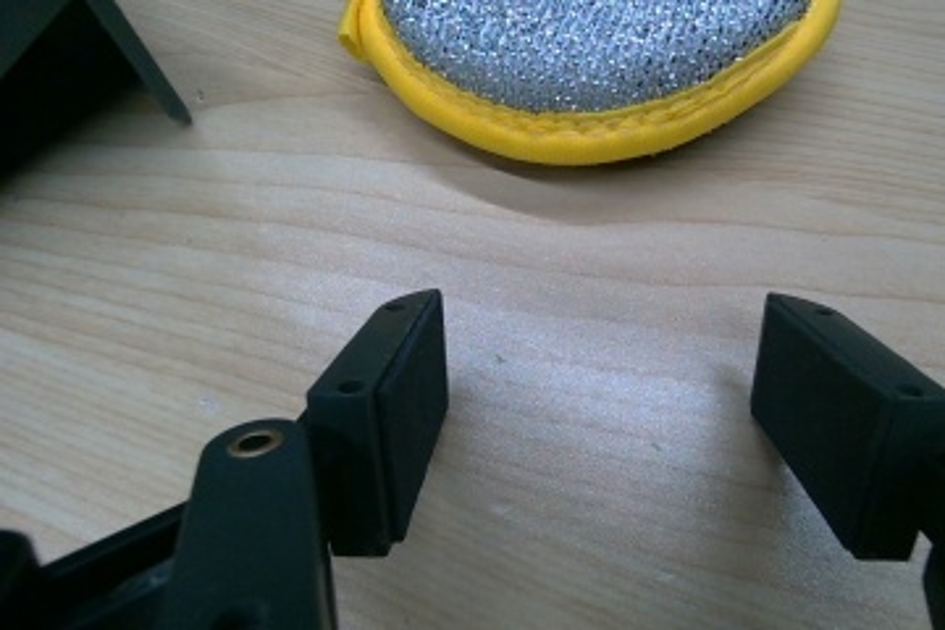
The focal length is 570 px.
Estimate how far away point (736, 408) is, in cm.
10.9
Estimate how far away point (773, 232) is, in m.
0.128
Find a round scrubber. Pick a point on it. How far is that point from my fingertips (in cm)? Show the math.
Where the fingertips would meet: pixel (600, 358), depth ≈ 11.2 cm
Round scrubber: pixel (563, 82), depth ≈ 11.3 cm
Forward = object depth - fingertip depth = 11.3 - 11.2 = 0.1 cm
Right of the fingertips ≈ -0.7 cm
Down from the fingertips ≈ -5.5 cm
Distance = √(forward² + right² + down²) = √(0.1² + (-0.7)² + (-5.5)²) = 5.5 cm
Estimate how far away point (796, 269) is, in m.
0.124
